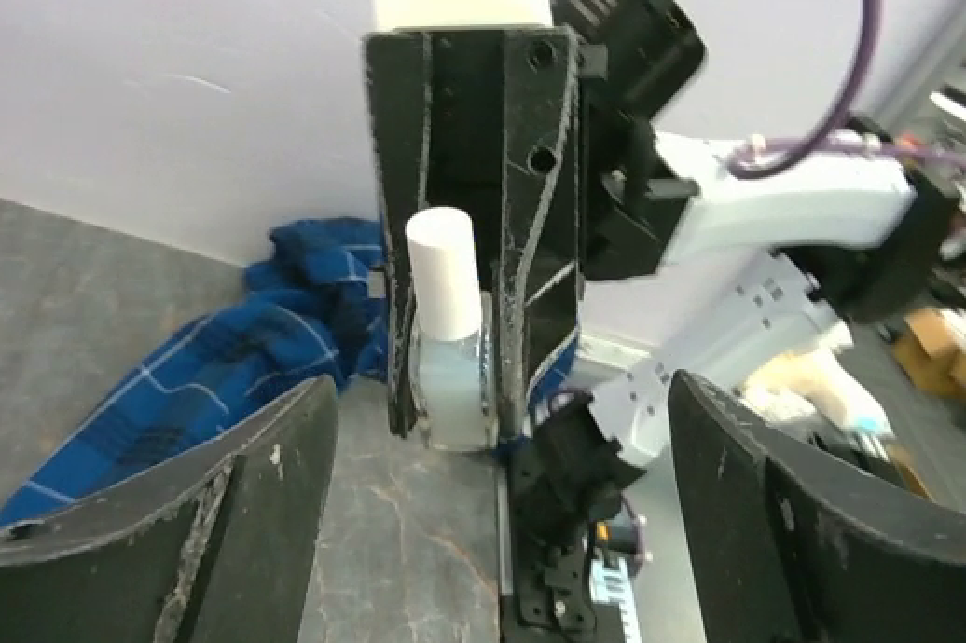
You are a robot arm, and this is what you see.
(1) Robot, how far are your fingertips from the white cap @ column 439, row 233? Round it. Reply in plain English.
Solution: 4 cm away.
